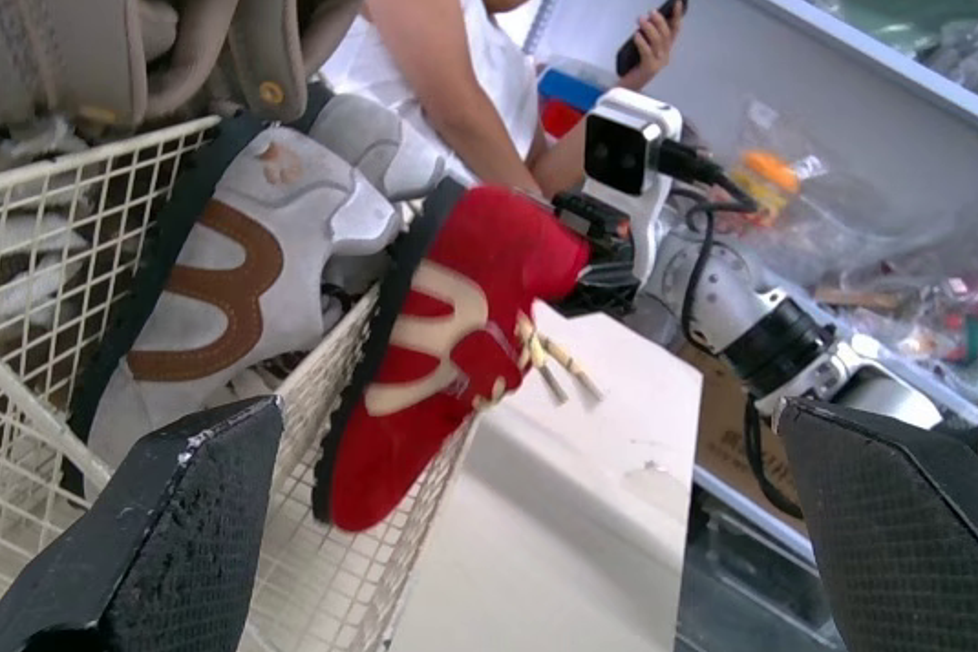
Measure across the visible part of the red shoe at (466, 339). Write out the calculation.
Physical span ≈ 13.7 cm
Edges: (412, 485), (520, 196)
Span in pixels = √((520 − 412)² + (485 − 196)²) = 309 px
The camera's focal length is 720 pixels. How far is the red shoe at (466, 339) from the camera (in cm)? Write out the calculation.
Depth = focal length × physical span ÷ span in pixels = 720 × 13.7 ÷ 309 = 31.9 cm
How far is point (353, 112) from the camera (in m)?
0.30
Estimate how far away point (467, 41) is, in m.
1.07
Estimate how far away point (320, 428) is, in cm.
32.0
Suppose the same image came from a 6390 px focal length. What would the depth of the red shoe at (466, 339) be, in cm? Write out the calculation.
Depth = focal length × physical span ÷ span in pixels = 6390 × 13.7 ÷ 309 = 283.3 cm
